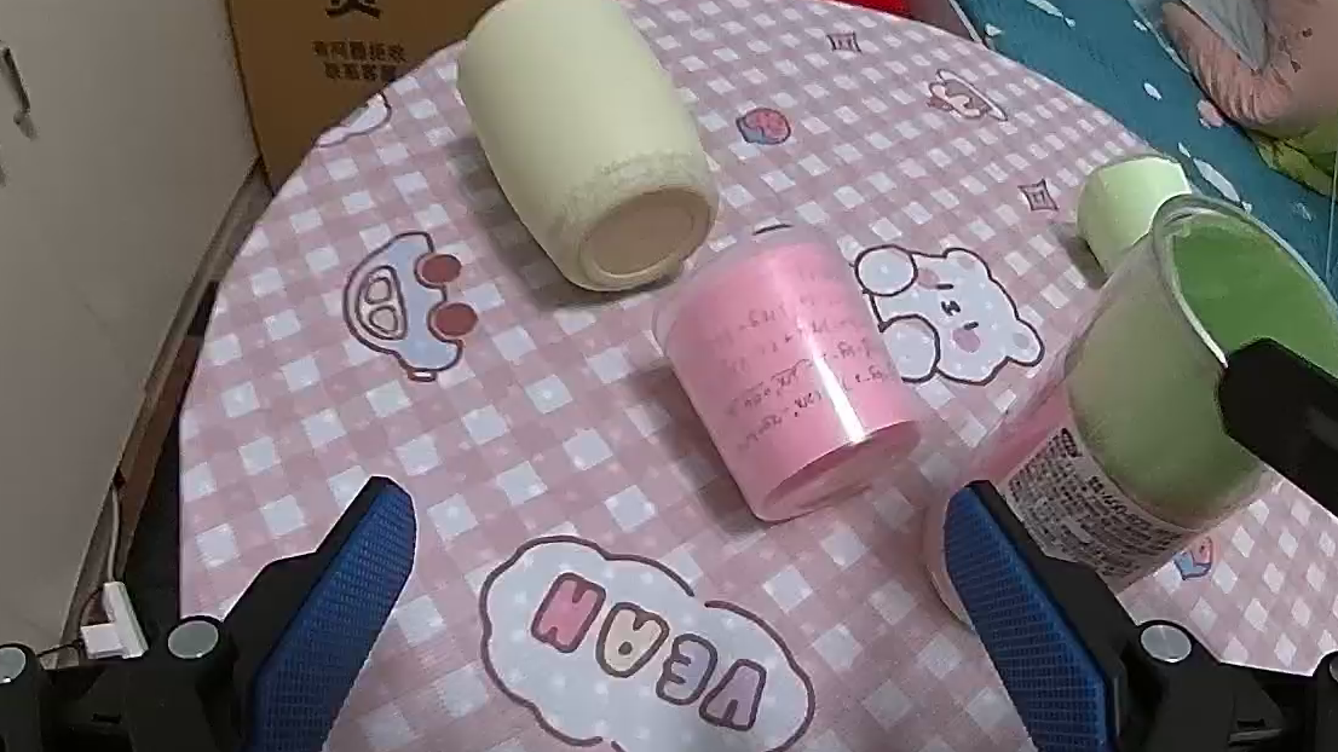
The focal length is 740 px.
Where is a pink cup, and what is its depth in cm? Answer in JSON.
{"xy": [770, 334], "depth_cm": 20.4}
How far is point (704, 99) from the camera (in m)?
0.368
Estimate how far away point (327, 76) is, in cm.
103.0
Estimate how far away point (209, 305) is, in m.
1.030
